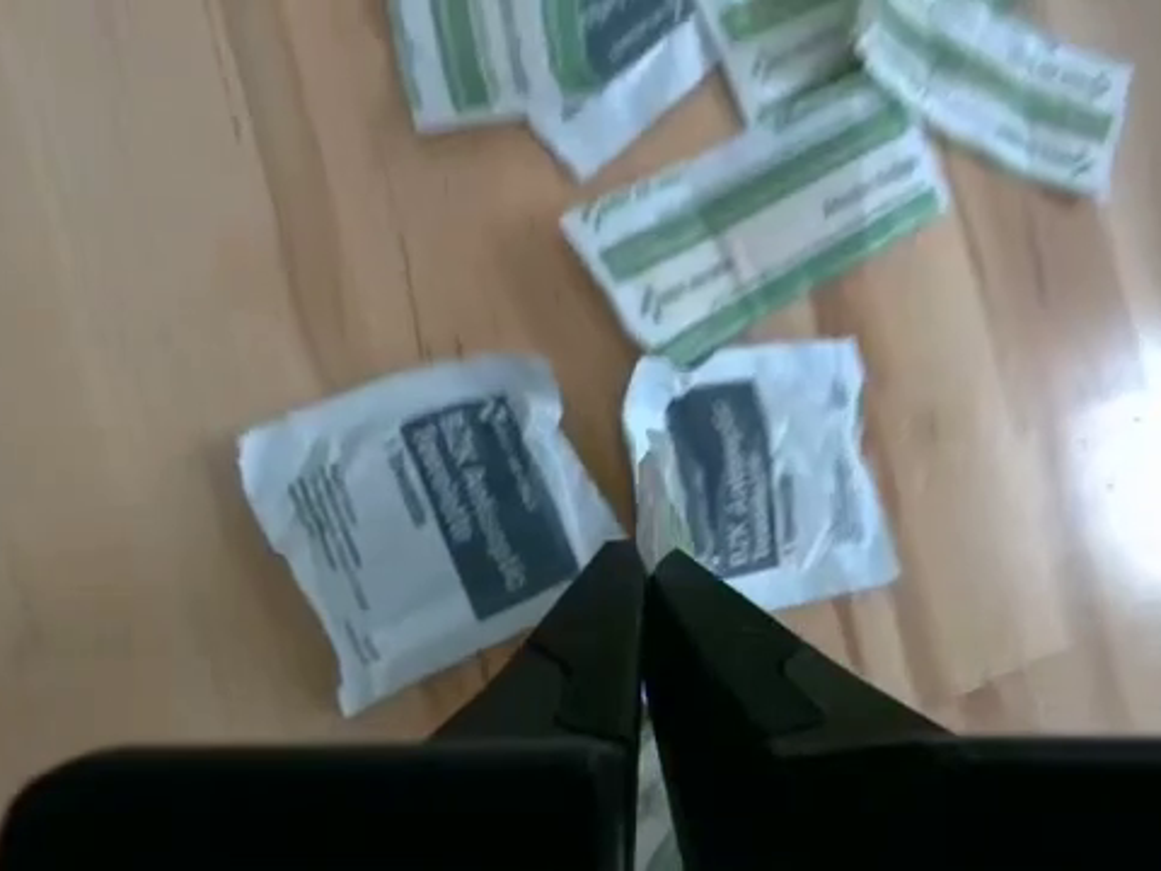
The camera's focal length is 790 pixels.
grip width for the green-and-white strip packet at [712, 243] = 0.033m.
the white packet at [439, 521] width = 0.050m.
the green-and-white strip packet at [712, 243] z-depth = 0.153m.
the white packet at [439, 521] distance from lens = 0.132m.
